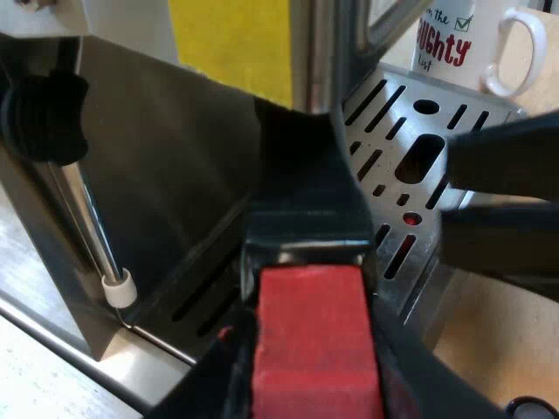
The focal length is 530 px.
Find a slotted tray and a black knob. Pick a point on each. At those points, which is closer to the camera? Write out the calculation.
Slotted tray: at (397, 87), depth ~ 39.9 cm
Black knob: at (39, 113), depth ~ 16.3 cm
Depths: 16.3 < 39.9
Answer: black knob
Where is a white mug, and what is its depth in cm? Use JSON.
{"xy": [472, 44], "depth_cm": 45.5}
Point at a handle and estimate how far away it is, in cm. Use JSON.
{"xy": [306, 236], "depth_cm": 10.0}
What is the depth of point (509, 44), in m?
0.566
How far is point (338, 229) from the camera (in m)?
0.102
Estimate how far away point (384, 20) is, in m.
0.101
